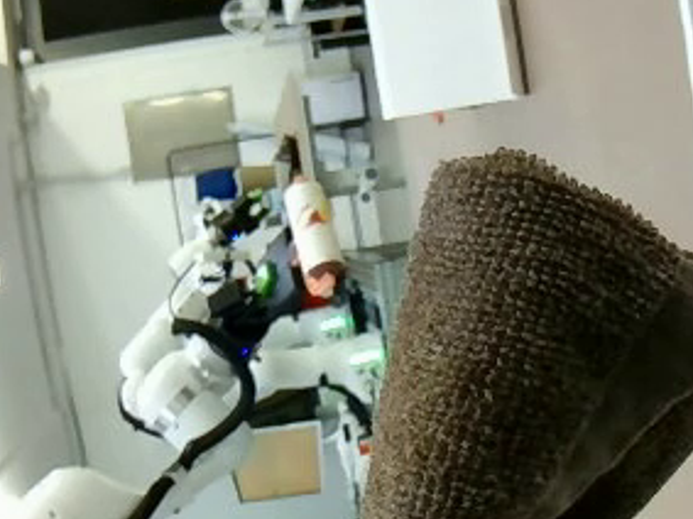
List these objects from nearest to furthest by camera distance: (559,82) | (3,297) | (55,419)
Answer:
(559,82), (3,297), (55,419)

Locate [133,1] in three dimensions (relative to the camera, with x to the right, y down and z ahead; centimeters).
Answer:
(-146.5, -178.3, 587.2)

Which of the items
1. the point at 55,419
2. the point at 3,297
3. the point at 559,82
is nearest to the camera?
the point at 559,82

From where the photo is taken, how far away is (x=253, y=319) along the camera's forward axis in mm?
1156

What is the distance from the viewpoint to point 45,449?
5186 mm

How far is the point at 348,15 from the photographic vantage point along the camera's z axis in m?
5.677

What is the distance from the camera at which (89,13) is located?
5.855 metres

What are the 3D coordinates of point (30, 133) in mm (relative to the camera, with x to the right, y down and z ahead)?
(-2153, -877, 5818)

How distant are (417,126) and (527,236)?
0.905m

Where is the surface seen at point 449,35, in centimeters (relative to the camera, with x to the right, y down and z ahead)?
(7.4, -16.3, 63.4)

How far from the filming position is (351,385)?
8.078 feet

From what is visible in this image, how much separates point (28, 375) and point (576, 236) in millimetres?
5582

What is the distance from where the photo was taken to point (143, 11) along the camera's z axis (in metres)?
5.877

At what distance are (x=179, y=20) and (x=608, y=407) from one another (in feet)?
20.082

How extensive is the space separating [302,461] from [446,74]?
292.5 centimetres

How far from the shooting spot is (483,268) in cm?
11.2

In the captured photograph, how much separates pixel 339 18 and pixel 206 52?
3.013ft

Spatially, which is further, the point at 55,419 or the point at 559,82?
the point at 55,419

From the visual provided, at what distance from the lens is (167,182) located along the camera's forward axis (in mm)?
5875

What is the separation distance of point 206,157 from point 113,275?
998 mm

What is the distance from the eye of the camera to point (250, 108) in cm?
591.5

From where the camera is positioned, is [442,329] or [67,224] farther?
[67,224]

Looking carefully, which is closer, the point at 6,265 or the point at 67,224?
the point at 6,265
